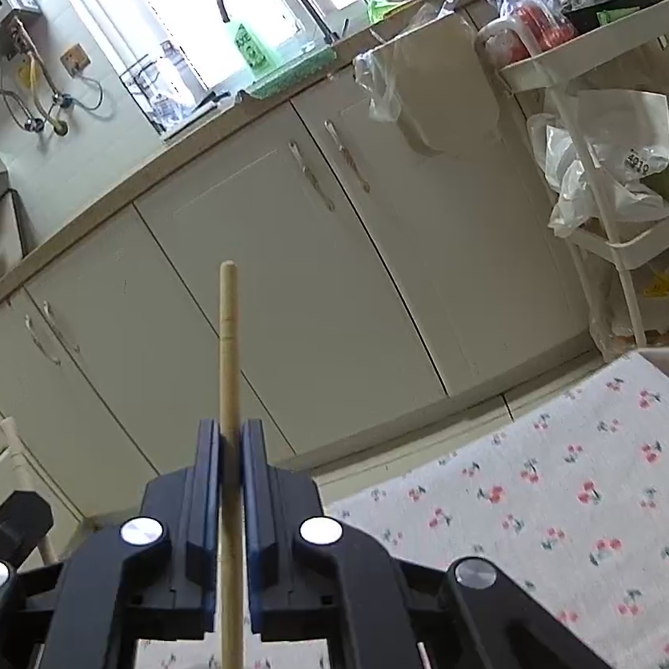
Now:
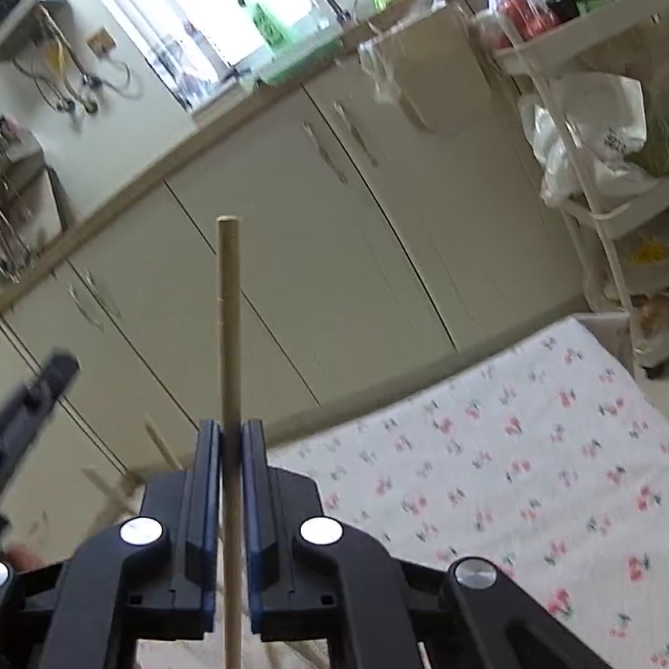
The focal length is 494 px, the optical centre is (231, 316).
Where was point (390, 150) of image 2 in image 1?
[384, 175]
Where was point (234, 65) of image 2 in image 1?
[212, 88]
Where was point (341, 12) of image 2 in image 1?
[329, 33]
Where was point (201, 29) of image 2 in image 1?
[180, 47]
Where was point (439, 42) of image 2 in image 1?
[446, 52]
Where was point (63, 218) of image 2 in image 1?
[25, 243]
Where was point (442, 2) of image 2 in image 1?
[450, 11]
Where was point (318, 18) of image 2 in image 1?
[303, 41]
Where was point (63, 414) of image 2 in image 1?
[16, 454]
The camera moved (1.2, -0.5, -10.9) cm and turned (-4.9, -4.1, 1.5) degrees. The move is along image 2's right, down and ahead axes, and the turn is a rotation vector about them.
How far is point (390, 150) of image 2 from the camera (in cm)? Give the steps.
Match in image 1: (384, 175)
Lens distortion: too large to triangulate
Depth ≈ 87.5 cm
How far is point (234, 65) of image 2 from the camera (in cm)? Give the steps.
Match in image 1: (212, 88)
Lens distortion: too large to triangulate
Depth ≈ 147.4 cm
